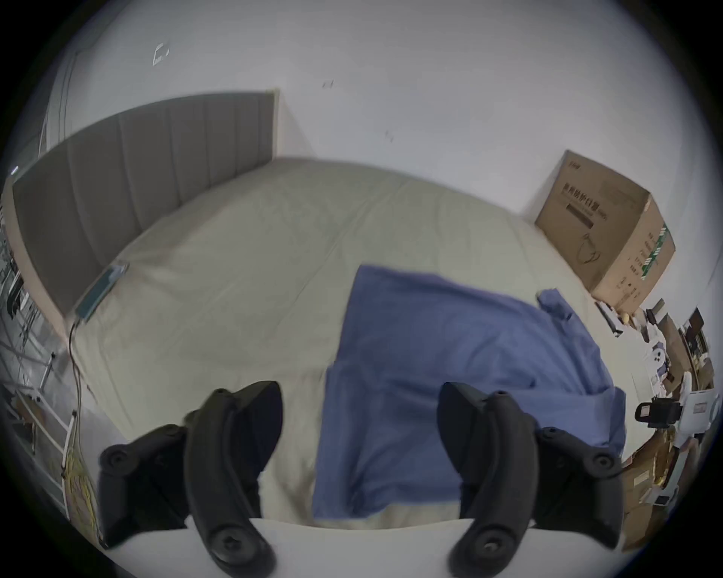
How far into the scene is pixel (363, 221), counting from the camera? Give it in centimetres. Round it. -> 50 cm
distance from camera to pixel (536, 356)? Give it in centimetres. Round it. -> 28 cm
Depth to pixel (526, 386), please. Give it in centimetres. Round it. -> 24 cm
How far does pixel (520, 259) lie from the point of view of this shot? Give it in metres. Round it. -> 0.53 m
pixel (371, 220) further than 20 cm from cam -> Yes
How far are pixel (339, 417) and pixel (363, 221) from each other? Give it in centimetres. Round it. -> 43 cm
